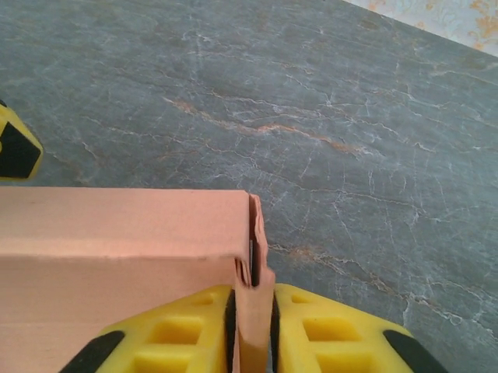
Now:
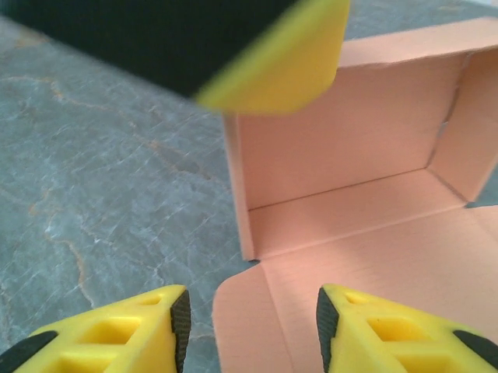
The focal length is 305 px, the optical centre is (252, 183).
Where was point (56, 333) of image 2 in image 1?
on the gripper
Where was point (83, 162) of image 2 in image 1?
out of view
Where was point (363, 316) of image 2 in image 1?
on the gripper
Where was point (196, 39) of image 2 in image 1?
moved
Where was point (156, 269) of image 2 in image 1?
out of view
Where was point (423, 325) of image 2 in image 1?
on the gripper
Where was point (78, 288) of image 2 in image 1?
out of view
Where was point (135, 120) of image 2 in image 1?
out of view
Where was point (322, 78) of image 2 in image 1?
moved
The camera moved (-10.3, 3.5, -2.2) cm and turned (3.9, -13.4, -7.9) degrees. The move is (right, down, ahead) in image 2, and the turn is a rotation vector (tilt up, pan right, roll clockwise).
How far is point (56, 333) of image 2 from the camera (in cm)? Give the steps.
In image 1: it moves with the camera, so can't triangulate
Depth by eye: about 6.3 cm
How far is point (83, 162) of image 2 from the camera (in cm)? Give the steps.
In image 1: out of view, so can't triangulate
Depth by eye: about 25.5 cm
